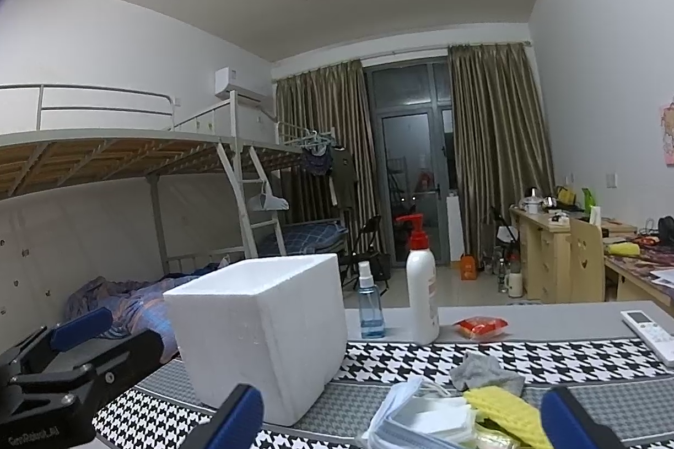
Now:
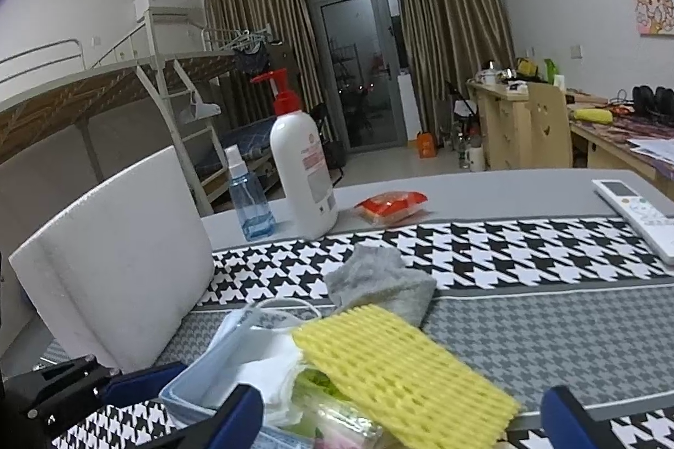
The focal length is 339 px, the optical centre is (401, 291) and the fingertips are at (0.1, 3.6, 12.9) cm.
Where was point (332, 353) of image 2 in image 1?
[487, 405]
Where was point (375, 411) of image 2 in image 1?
[516, 432]
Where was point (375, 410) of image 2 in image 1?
[516, 432]
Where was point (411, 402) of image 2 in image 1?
[531, 429]
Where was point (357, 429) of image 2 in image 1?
[501, 445]
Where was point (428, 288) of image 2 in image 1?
[521, 381]
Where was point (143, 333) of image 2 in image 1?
[306, 387]
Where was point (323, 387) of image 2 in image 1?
[480, 424]
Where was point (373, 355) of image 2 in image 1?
[507, 407]
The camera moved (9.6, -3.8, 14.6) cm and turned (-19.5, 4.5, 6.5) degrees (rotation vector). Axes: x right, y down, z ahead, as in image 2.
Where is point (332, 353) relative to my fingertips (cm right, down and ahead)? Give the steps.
Match in image 1: (487, 405)
Lens distortion: too large to triangulate
Depth by eye ≈ 16.2 cm
Right of the camera ≈ -3.4 cm
Down from the camera ≈ 3.1 cm
From the fingertips = (right, down, depth) − fingertips = (-3.4, 3.1, 16.2) − (0.1, 3.6, 12.9) = (-3.5, -0.5, 3.3) cm
Between the fingers? no
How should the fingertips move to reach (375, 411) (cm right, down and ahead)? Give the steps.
Match in image 1: (516, 432)
Lens distortion: too large to triangulate
Depth by eye ≈ 14.3 cm
Right of the camera ≈ -1.1 cm
Down from the camera ≈ 5.3 cm
From the fingertips = (right, down, depth) − fingertips = (-1.1, 5.3, 14.3) − (0.1, 3.6, 12.9) = (-1.2, 1.7, 1.4) cm
Between the fingers? no
